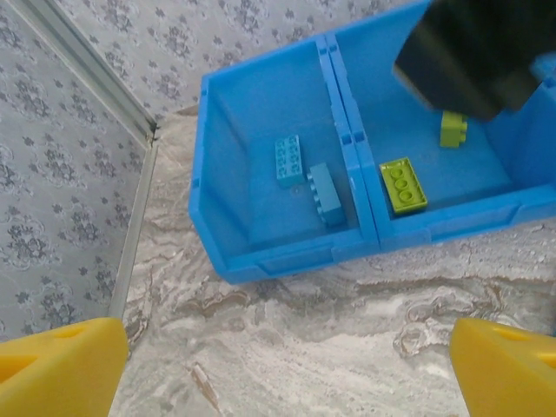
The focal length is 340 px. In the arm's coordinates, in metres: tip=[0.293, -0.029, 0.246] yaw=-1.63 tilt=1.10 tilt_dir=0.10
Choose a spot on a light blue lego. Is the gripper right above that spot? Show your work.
Light blue lego: pixel (328, 206)
Where the gripper would land: (375, 415)
Offset right in the picture ≈ -0.015 m
Offset up in the picture ≈ 0.182 m
Picture right, in the arm's axes = (cos(yaw), sin(yaw)) = (cos(-1.63), sin(-1.63)) = (-0.059, -0.998)
Picture up, in the arm's axes = (-sin(yaw), cos(yaw)) = (0.998, -0.059)
Move = offset right × picture right + offset up × picture up = -0.015 × (-0.059, -0.998) + 0.182 × (0.998, -0.059) = (0.183, 0.004) m
Goal = tip + move = (0.293, -0.029) + (0.183, 0.004) = (0.476, -0.025) m
Length of the move = √(0.183² + 0.004²) = 0.183 m
Lined up (within 0.02 m)? 0.183 ≥ 0.02, so no
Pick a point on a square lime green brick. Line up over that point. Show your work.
Square lime green brick: pixel (406, 195)
Where the gripper would land: (375, 415)
Offset right in the picture ≈ 0.063 m
Offset up in the picture ≈ 0.192 m
Picture right, in the arm's axes = (cos(yaw), sin(yaw)) = (cos(-1.63), sin(-1.63)) = (-0.059, -0.998)
Picture up, in the arm's axes = (-sin(yaw), cos(yaw)) = (0.998, -0.059)
Move = offset right × picture right + offset up × picture up = 0.063 × (-0.059, -0.998) + 0.192 × (0.998, -0.059) = (0.188, -0.074) m
Goal = tip + move = (0.293, -0.029) + (0.188, -0.074) = (0.481, -0.103) m
Length of the move = √(0.188² + (-0.074)²) = 0.202 m
Already lined up (within 0.02 m)? 0.202 ≥ 0.02, so no
